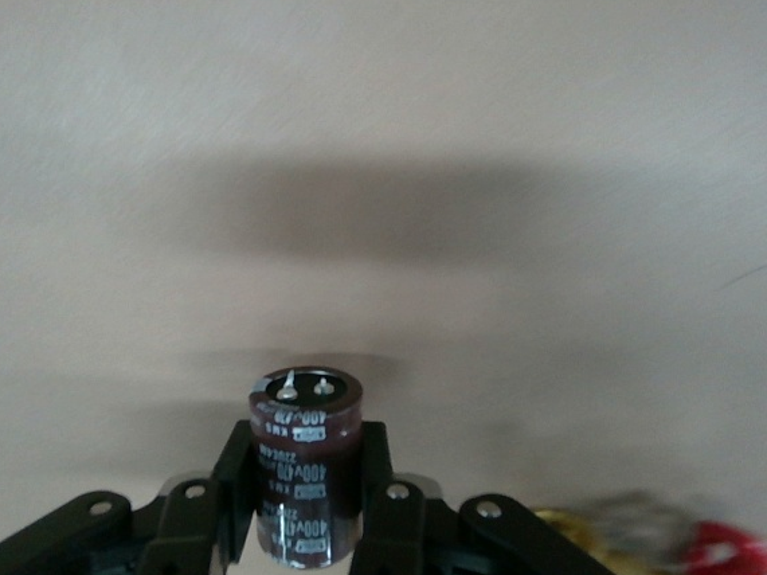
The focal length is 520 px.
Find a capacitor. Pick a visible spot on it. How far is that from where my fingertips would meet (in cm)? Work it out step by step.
Where the fingertips would meet: at (308, 469), depth: about 16.4 cm
Capacitor: at (305, 407), depth: about 13.3 cm
Forward = object depth - fingertip depth = 13.3 - 16.4 = -3.1 cm
Right of the fingertips: about 0.1 cm
Down from the fingertips: about -2.8 cm
Distance = sqrt(forward^2 + right^2 + down^2) = sqrt((-3.1)^2 + 0.1^2 + (-2.8)^2) = 4.2 cm
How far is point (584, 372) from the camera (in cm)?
17.4
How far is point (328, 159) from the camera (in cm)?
15.8
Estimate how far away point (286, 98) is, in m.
0.155
